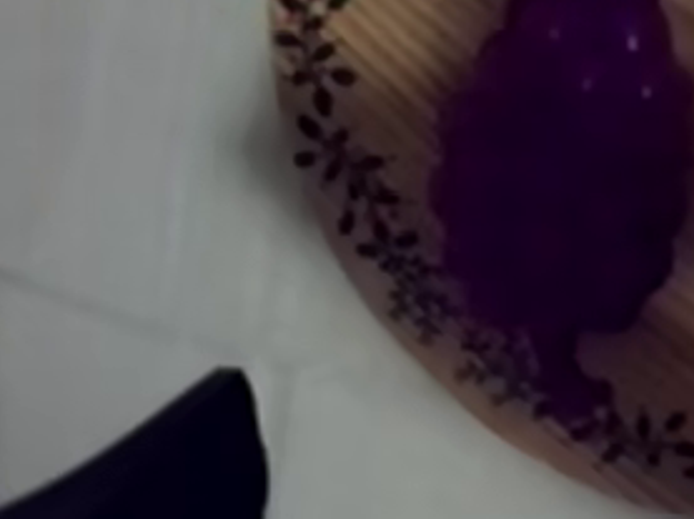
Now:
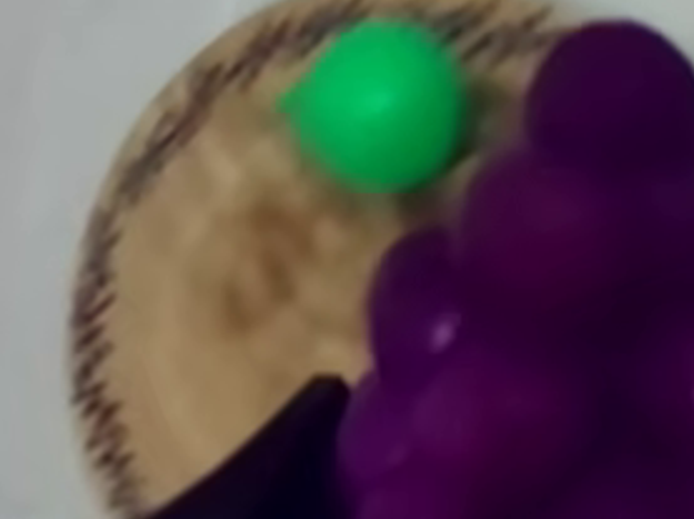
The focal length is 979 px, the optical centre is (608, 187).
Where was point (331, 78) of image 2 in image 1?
out of view
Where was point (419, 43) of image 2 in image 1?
out of view
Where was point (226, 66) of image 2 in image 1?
out of view
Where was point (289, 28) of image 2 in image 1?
out of view
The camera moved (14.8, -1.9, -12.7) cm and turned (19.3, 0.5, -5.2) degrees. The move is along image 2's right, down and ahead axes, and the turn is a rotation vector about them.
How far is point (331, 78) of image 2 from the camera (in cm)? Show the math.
Match in image 1: out of view, so can't triangulate
Depth ≈ 34.0 cm
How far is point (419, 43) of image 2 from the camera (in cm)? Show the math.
Match in image 1: out of view, so can't triangulate
Depth ≈ 34.6 cm
